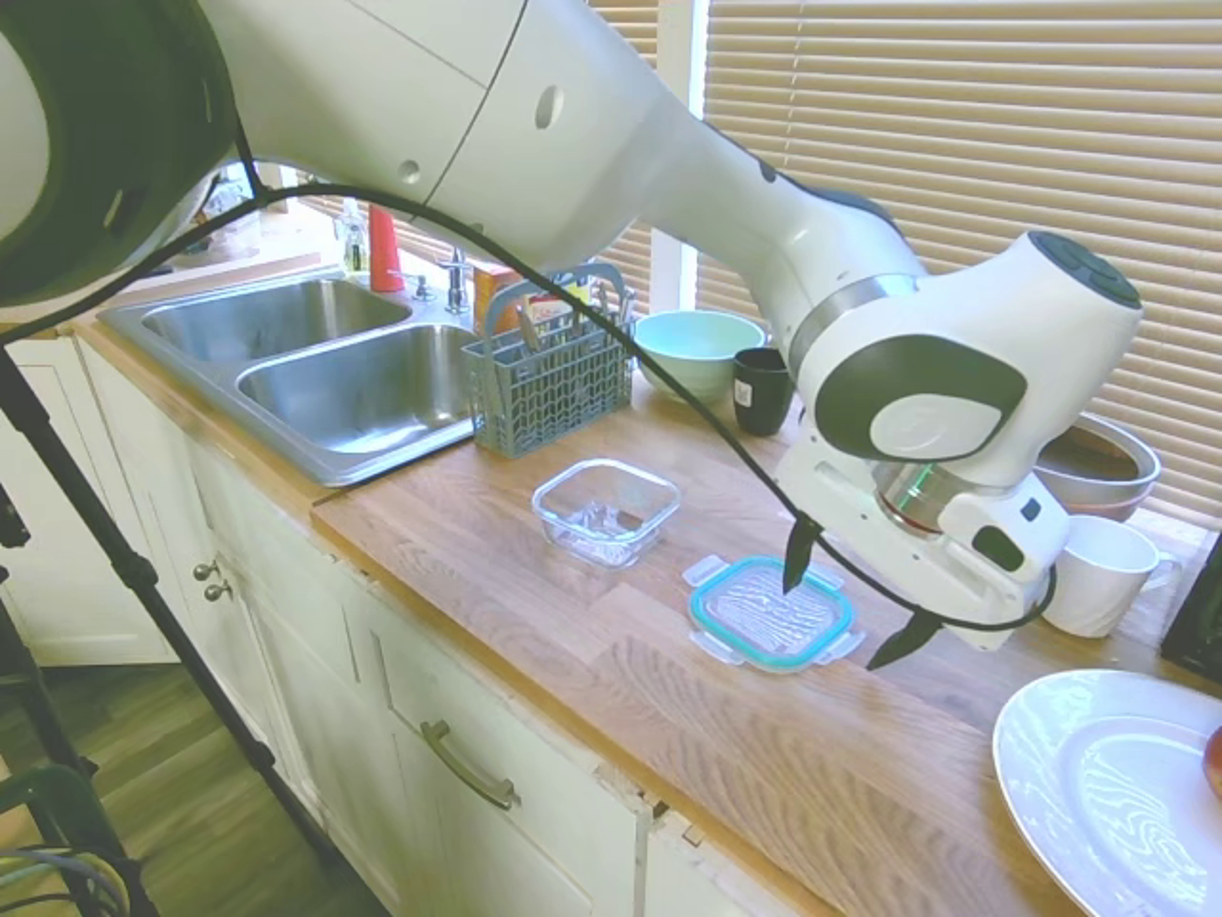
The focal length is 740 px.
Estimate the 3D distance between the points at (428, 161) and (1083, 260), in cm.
31.5
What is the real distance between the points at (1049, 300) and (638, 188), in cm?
21.9
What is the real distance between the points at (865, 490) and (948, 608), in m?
0.10
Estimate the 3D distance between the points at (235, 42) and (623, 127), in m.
0.12
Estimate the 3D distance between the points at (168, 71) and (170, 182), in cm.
2.8
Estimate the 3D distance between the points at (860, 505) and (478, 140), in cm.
38.5
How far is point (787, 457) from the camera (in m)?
0.56
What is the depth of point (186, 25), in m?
0.20
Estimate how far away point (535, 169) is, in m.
0.26
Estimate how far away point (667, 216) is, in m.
0.41
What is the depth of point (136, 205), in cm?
20.2
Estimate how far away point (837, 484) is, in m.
0.54
